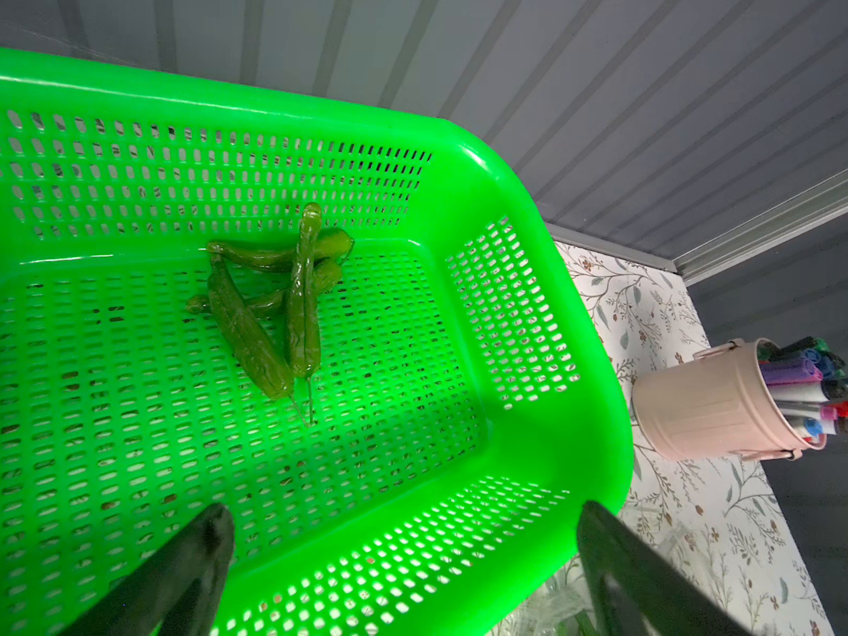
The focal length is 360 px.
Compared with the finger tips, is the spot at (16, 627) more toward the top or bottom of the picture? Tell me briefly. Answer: The spot at (16, 627) is nearer the bottom of the picture than the finger tips.
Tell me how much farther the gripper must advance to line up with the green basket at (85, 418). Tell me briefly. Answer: About 8.0 centimetres, forward only.
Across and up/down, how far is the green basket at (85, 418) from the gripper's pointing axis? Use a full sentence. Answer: The gripper should go 16.3 centimetres to the left and 3.9 centimetres down.
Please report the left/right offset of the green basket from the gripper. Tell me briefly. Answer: Something like 16.3 centimetres to the left.
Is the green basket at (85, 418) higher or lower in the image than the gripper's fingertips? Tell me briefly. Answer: In the image, the green basket at (85, 418) appears higher than the gripper's fingertips.
